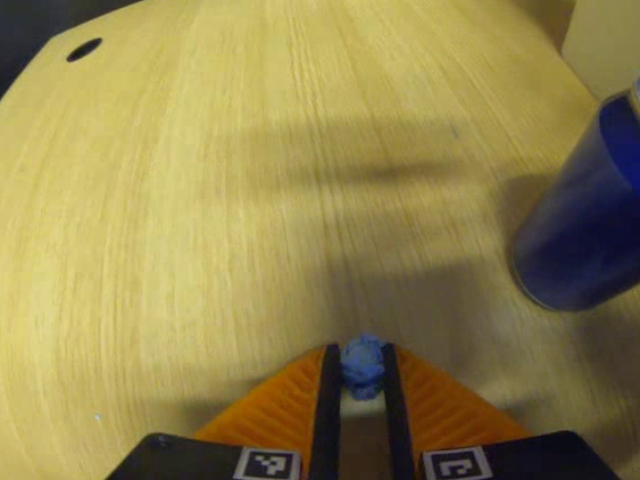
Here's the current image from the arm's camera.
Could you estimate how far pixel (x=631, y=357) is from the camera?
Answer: 11.4 centimetres.
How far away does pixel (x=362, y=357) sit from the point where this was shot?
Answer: 12.3 centimetres.
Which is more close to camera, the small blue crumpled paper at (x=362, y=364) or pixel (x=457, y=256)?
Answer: The small blue crumpled paper at (x=362, y=364).
